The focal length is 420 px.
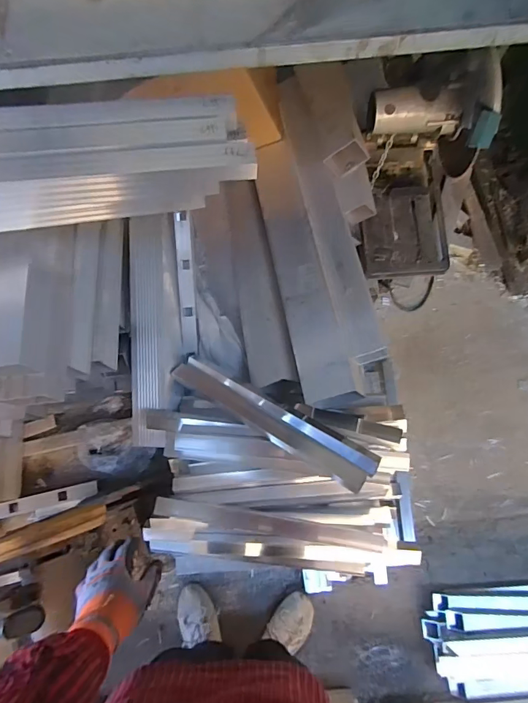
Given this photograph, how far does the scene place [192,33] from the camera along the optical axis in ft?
1.891

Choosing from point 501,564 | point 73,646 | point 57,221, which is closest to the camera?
point 73,646

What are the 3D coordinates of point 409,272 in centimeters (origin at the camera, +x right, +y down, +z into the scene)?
(44.4, -24.2, 127.6)

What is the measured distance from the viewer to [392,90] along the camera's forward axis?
1024 mm

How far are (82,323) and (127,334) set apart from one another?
21.1 centimetres

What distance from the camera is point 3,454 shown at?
1131mm

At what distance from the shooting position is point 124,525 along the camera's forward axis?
1.150 metres

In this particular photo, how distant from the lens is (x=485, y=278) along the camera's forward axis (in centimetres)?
140.3

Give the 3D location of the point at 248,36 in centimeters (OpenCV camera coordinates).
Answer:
(-2.2, -44.7, 58.2)

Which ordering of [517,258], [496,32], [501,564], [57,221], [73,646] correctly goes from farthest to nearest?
[517,258]
[501,564]
[57,221]
[496,32]
[73,646]

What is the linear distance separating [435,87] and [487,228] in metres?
0.585

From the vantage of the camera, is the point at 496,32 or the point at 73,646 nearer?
the point at 73,646

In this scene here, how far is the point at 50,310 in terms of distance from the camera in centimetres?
74.3

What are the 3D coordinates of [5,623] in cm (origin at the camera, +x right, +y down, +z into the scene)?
(-35.8, 37.6, 59.1)

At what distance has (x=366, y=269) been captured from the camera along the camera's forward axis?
1258mm

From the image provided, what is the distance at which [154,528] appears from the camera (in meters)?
1.086

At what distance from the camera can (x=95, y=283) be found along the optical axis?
3.107 feet

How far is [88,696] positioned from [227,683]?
27.3 cm

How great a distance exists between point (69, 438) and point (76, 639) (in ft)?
3.061

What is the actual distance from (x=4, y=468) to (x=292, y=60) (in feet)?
3.849

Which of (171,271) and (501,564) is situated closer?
(171,271)

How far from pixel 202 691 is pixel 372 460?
1.648 ft

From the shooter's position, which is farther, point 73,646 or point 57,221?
point 57,221
